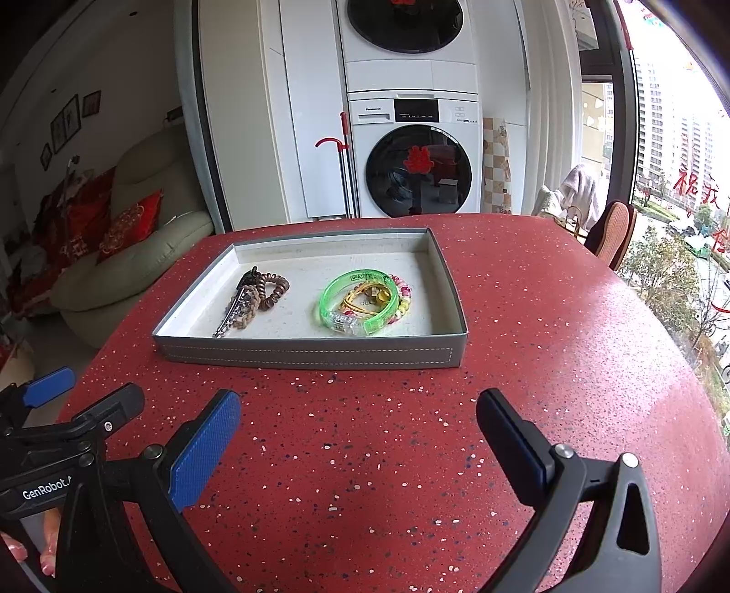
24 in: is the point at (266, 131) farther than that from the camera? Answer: Yes
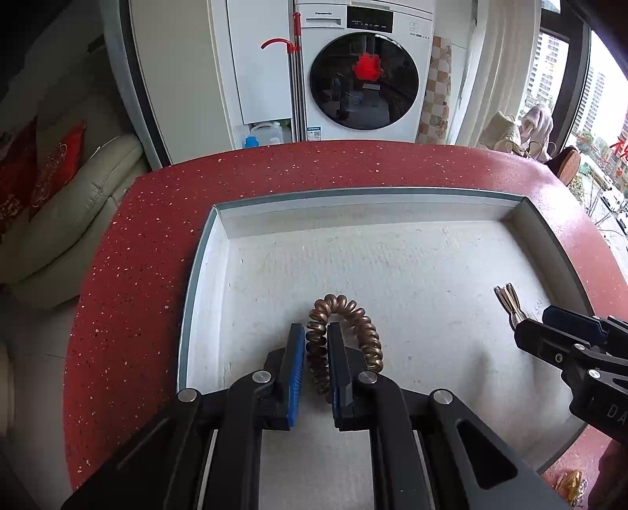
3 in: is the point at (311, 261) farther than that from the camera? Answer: Yes
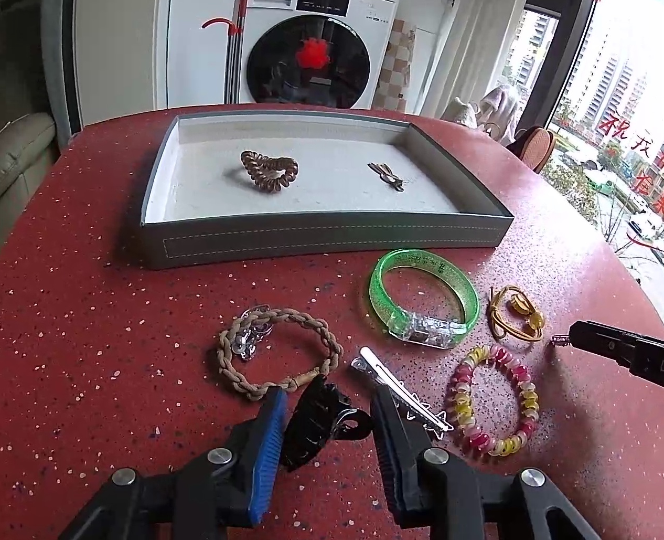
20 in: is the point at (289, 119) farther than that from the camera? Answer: No
